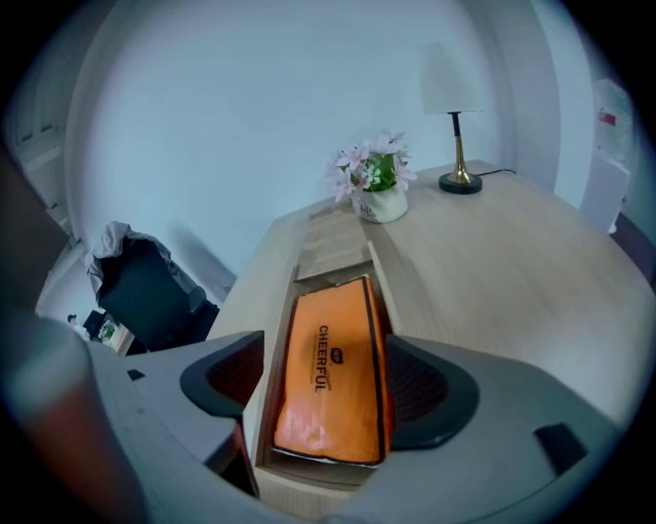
Query: Seen from the camera, which is farther off, the orange tissue pack @ (331, 372) or the long wooden container @ (274, 361)?
Result: The long wooden container
Query: Determine whether the spot at (248, 163) is positioned farther from the camera than the spot at (393, 350).
Result: Yep
Query: Give the depth of the spot at (283, 183) relative to the camera. (in centimetres)
Result: Roughly 62.0cm
Query: Distance of the spot at (206, 322) from the lens (centimetres)?
Result: Roughly 70.6cm
Query: The spot at (276, 221) farther than the spot at (310, 248) by (centimetres)?
Result: Roughly 42.3cm
